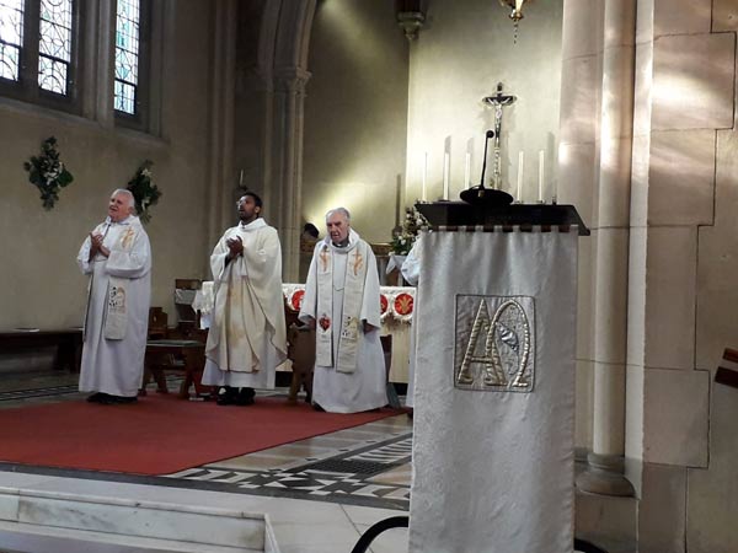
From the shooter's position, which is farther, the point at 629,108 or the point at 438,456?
the point at 629,108

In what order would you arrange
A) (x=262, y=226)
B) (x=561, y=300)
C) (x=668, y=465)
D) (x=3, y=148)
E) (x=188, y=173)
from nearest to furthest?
(x=561, y=300) → (x=668, y=465) → (x=262, y=226) → (x=3, y=148) → (x=188, y=173)

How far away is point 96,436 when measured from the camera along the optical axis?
6414 mm

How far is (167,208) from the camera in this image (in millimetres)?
13312

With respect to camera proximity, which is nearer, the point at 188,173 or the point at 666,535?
the point at 666,535

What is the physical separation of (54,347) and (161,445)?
5536 mm

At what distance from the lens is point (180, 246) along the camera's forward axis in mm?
13602

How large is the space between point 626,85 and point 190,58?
419 inches

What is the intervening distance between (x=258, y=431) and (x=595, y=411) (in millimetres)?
3342

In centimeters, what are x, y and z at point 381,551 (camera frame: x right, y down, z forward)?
(5, 102, 386)

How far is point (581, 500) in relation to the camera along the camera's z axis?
3.95m

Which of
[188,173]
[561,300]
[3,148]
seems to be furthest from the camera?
[188,173]

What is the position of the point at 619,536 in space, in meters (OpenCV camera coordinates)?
(0.92, 0.96, 3.85)

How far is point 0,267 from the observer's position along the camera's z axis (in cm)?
1050

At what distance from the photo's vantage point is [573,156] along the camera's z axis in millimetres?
4227

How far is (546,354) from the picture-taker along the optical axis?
3043mm

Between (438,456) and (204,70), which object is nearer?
(438,456)

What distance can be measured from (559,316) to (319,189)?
12270mm

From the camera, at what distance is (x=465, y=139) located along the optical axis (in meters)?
14.2

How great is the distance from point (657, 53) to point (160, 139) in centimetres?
1020

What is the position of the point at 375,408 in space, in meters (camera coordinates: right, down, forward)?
(0.06, 1.09, 8.58)

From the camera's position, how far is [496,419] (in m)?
3.06

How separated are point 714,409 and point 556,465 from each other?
0.96 metres
